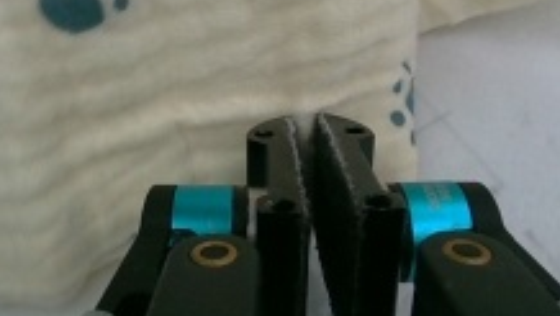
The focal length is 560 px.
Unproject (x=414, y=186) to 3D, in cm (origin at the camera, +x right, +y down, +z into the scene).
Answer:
(1.9, 0.4, 8.1)

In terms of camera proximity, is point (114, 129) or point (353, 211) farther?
point (114, 129)

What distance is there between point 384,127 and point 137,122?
45 millimetres

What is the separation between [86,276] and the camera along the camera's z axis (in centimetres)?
9.9

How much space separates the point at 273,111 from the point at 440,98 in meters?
0.048

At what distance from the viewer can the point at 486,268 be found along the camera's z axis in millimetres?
67

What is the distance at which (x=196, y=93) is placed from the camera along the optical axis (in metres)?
0.101

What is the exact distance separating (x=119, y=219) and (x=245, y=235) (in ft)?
0.111

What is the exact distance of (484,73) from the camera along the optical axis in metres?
0.134

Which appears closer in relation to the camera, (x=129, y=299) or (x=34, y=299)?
(x=129, y=299)

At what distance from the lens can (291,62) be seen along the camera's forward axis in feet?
0.330

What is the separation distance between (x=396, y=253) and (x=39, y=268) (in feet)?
0.199

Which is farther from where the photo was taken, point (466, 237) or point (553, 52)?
point (553, 52)

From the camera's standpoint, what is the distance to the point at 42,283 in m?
0.095

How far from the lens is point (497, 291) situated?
2.47 inches

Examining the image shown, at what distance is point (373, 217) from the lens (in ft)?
0.243

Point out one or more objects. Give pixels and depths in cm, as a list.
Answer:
- cloth (191, 29): 9.6 cm

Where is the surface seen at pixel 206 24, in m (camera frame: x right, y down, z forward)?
(-0.013, -0.023, 0.097)
